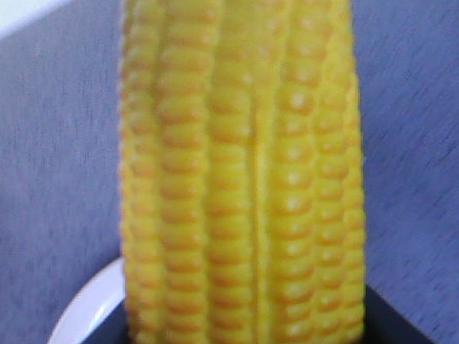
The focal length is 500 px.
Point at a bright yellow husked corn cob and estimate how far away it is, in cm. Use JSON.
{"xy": [242, 215], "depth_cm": 8.6}
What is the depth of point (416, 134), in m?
0.34
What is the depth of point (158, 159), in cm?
8.7
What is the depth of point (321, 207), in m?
0.09
